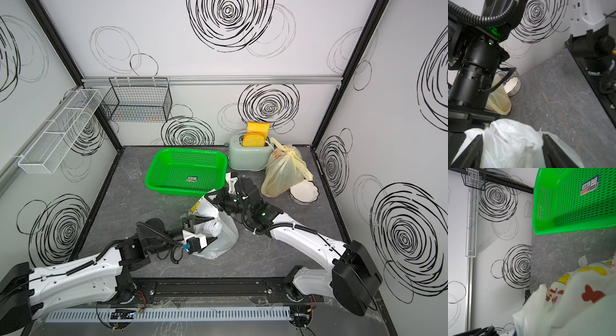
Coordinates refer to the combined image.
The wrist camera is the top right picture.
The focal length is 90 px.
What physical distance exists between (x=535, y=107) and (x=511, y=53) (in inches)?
16.50

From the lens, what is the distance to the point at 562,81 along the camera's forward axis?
1.436 feet

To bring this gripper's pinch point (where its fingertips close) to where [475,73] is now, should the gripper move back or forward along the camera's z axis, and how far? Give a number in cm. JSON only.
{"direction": "forward", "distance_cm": 2.9}

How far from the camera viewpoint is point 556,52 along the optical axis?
0.664 m

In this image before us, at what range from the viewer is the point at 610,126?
268mm

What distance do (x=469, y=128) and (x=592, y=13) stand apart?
34.3 centimetres

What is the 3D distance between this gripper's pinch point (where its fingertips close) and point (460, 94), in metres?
0.086

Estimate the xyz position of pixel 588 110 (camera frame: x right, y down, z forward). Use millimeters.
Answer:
(159, 71, 316)

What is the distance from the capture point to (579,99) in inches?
13.82

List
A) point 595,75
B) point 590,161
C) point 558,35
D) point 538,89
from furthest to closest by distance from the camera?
point 558,35
point 538,89
point 595,75
point 590,161

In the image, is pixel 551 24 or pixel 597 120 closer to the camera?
pixel 597 120

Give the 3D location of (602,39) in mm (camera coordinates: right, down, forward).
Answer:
(173, -106, 283)

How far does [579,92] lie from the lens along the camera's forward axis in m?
0.367

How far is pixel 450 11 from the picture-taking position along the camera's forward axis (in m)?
0.100

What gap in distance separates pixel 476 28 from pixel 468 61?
5.1 centimetres

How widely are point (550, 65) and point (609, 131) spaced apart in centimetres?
36.9

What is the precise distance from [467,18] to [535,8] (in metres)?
0.513

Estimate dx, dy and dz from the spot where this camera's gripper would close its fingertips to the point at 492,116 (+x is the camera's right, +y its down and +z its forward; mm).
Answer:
(-41, -3, 44)

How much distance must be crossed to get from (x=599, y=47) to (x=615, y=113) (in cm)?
16.1

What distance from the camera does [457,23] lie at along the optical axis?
108 millimetres

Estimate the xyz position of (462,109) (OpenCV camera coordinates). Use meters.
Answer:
(-0.085, 0.029, 0.101)

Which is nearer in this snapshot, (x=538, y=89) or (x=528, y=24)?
(x=538, y=89)

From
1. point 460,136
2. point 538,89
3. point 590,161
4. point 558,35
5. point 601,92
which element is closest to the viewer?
point 460,136

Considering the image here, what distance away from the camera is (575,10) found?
10.59 inches

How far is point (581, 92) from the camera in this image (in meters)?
0.364

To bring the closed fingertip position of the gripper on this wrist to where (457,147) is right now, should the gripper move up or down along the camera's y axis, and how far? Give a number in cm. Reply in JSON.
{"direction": "down", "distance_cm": 2.2}

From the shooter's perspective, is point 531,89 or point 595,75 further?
point 531,89
